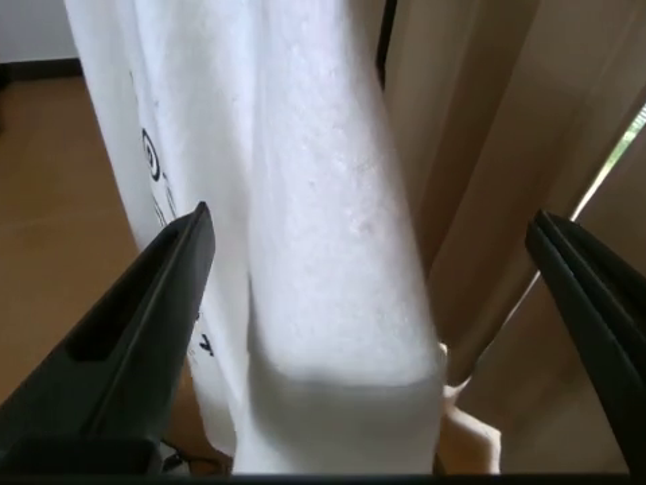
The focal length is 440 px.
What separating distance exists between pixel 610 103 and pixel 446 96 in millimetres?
444

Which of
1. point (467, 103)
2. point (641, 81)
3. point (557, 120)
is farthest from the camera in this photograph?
point (467, 103)

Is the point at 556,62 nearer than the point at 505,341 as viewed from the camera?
Yes

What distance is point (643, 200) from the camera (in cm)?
62.5

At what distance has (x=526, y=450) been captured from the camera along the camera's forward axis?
1024 mm

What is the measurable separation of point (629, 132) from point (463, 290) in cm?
61.4

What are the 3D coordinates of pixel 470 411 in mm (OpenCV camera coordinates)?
(421, 481, 1218)

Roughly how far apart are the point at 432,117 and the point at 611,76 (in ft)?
1.682

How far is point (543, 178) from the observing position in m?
0.823

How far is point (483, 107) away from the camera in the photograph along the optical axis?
926 millimetres

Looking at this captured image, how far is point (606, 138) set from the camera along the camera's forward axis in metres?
0.657

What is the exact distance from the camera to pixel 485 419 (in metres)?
1.192

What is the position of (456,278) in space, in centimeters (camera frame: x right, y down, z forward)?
(36.5, 9.6, 116.7)

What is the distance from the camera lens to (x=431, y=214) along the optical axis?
4.066 ft

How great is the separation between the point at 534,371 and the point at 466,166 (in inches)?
19.80

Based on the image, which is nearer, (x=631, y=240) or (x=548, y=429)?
(x=631, y=240)

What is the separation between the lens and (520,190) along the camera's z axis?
881 millimetres

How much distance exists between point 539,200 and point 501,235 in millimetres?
146

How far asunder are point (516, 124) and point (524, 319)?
16.06 inches

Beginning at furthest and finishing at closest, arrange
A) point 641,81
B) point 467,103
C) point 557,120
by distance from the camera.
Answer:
point 467,103 → point 557,120 → point 641,81

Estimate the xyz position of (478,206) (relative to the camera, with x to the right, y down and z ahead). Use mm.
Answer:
(365, -84, 1004)

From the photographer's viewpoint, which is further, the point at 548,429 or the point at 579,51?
the point at 548,429

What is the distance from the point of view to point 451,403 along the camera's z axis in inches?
49.01
